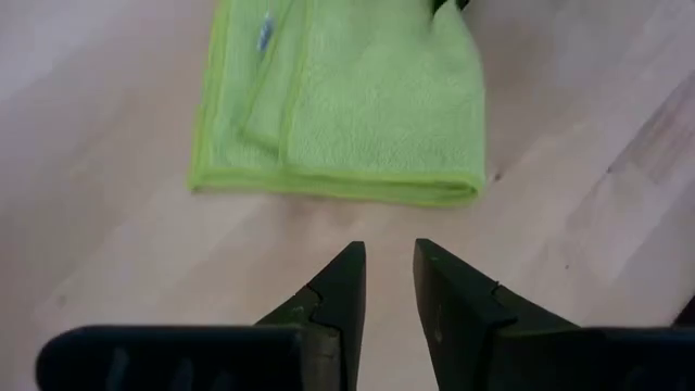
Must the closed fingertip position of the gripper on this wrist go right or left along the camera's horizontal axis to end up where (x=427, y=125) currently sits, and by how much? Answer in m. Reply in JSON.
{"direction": "right", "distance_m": 0.036}

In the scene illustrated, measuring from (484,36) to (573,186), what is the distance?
4.39 inches

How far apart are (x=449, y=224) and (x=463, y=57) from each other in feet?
0.347

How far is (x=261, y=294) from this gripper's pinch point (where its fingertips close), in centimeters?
10.5

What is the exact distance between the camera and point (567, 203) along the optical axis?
8.59 inches

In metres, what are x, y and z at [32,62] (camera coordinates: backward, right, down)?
(-0.189, -0.173, -0.074)

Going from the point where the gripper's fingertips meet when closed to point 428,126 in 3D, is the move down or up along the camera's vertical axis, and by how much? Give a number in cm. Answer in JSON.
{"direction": "up", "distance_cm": 6.3}

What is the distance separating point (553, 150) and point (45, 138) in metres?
0.294

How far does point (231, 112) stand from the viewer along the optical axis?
0.199 metres

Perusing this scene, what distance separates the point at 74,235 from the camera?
18.0 cm

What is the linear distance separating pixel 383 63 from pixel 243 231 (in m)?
0.130

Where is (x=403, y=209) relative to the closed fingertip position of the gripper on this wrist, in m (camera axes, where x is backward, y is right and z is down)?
(-0.096, 0.021, -0.013)

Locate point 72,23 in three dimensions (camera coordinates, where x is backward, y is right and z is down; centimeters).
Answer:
(-19.4, -15.5, -9.8)

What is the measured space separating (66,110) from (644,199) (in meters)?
0.350

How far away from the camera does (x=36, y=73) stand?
7.42 inches

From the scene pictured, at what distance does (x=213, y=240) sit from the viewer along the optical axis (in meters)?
0.191

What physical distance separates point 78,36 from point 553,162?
0.289m

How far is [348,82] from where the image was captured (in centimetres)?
21.1

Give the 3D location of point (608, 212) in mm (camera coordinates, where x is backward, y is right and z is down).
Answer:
(-221, 164, 8)

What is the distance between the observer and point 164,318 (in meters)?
0.183

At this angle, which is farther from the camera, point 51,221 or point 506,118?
point 506,118

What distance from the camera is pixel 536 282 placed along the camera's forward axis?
0.209 m

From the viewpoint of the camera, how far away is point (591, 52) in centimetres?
23.4
